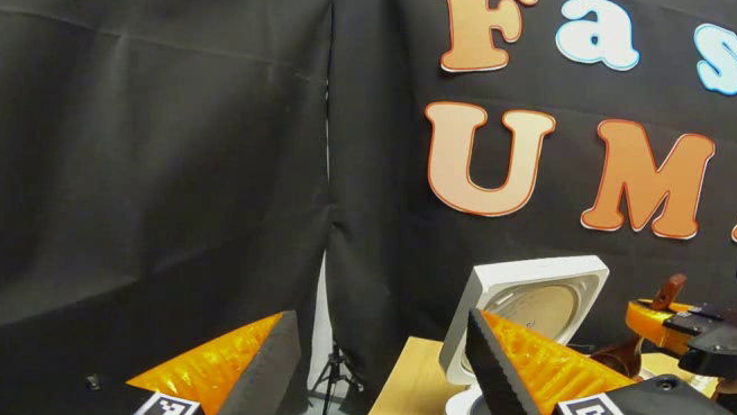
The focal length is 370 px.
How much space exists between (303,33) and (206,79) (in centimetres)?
39.7

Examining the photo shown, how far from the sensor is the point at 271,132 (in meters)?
0.784

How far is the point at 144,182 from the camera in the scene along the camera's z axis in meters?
0.487

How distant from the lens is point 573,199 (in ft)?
2.569

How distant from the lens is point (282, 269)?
0.898m

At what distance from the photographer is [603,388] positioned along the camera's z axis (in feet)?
0.259

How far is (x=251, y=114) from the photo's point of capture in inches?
27.73

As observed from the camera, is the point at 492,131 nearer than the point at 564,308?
No

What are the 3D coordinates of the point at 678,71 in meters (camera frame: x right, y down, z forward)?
(0.800, -0.365, 0.602)

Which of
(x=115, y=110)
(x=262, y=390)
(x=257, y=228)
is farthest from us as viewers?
(x=257, y=228)

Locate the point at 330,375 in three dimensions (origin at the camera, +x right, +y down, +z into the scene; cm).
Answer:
(-14.5, 71.9, 121.7)

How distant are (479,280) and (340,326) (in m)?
0.843

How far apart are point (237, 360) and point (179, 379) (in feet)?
0.077

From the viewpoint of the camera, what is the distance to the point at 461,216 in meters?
0.912

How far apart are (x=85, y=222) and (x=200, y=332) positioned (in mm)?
354

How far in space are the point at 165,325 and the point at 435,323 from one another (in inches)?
29.08

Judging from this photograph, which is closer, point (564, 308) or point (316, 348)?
point (564, 308)

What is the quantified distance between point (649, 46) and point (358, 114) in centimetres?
84.1

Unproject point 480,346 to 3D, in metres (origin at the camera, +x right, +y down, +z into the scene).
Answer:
(0.045, 0.066, 0.133)

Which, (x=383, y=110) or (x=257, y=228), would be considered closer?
(x=257, y=228)

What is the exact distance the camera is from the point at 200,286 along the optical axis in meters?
0.628

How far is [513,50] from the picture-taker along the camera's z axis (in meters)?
0.762

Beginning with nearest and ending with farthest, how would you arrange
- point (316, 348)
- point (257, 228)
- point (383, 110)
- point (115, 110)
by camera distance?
point (115, 110), point (257, 228), point (383, 110), point (316, 348)
